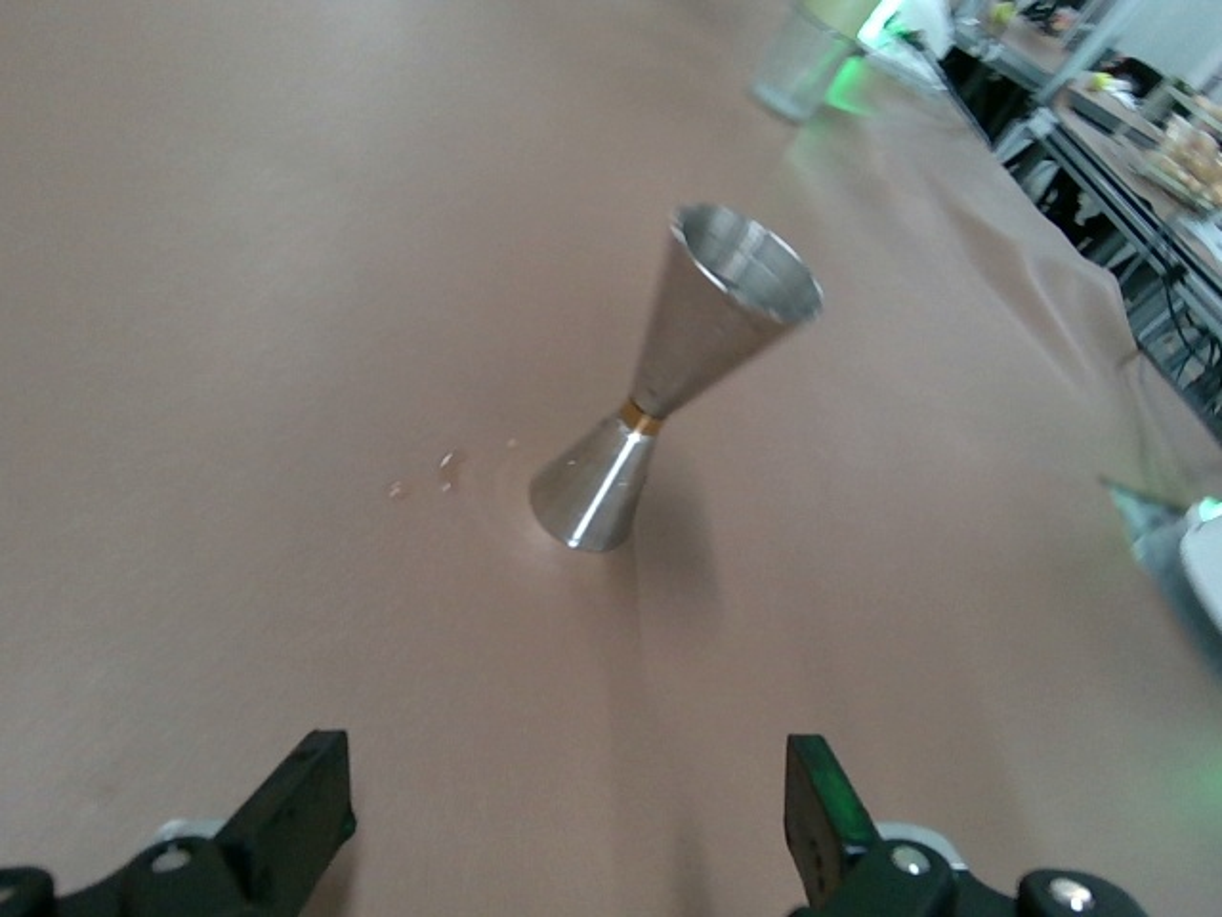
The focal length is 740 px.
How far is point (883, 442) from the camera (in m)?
0.403
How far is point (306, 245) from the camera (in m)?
0.299
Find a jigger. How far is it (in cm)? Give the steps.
Location: (579, 488)
Edge pixels: (535, 510), (772, 233)
Span in pixels = sqrt((772 - 535)^2 + (510 - 233)^2) = 365 px
Real span: about 12.4 cm
Depth = focal length * real span / span in pixels = 740 * 12.4 / 365 = 25.1 cm
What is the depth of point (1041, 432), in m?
0.509
